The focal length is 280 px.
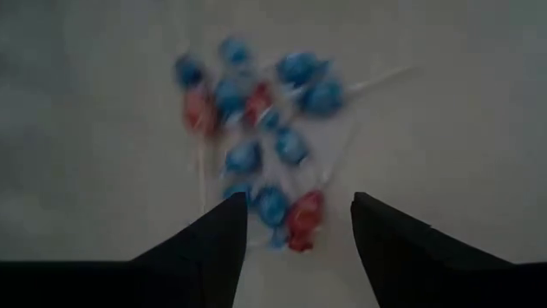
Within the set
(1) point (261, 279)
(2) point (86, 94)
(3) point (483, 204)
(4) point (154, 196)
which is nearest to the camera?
(3) point (483, 204)

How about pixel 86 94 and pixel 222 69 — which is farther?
pixel 86 94

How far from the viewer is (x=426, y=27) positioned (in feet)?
0.610

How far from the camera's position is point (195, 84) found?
218 mm

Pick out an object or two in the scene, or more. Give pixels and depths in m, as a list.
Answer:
- candy [244,158]: 0.189 m

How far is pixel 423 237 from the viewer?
0.227 ft

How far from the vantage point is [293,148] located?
0.189 m

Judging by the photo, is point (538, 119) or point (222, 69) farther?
point (222, 69)

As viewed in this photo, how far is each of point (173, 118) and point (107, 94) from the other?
0.271 ft

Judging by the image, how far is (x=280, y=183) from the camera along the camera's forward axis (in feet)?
0.630

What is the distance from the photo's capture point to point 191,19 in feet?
0.816

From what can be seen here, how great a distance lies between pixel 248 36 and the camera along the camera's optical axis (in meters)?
0.227

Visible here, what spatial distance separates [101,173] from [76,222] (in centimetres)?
4.7

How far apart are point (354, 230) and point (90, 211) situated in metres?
0.231

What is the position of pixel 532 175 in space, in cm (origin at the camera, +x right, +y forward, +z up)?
(14.3, 15.2, -1.2)

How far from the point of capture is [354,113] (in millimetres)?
189

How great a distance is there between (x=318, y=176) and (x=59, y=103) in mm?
267

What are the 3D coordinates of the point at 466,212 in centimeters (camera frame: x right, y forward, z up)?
(11.0, 15.8, -3.3)
